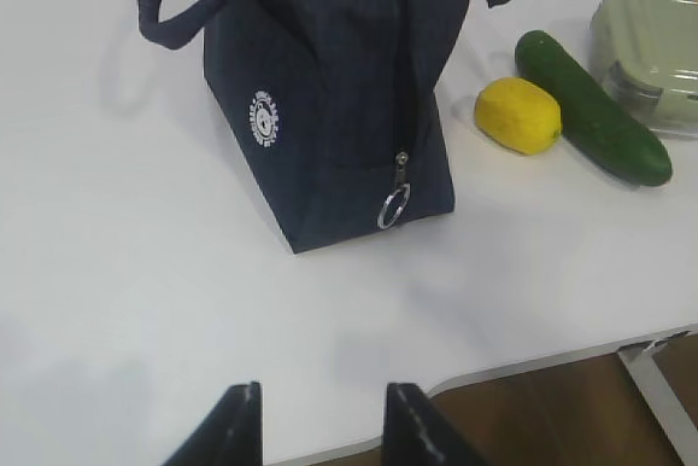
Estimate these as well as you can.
Moving the bag at (321, 83) over to the handle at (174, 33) requires a horizontal shift in the frame to the left.
The vertical direction in the picture that takes the handle to the white logo is down.
To get to the spot where the white logo at (265, 121) is, the bag at (321, 83) should go, by the camera's axes, 3.3 centimetres to the left, 0.5 centimetres down and 5.7 centimetres forward.
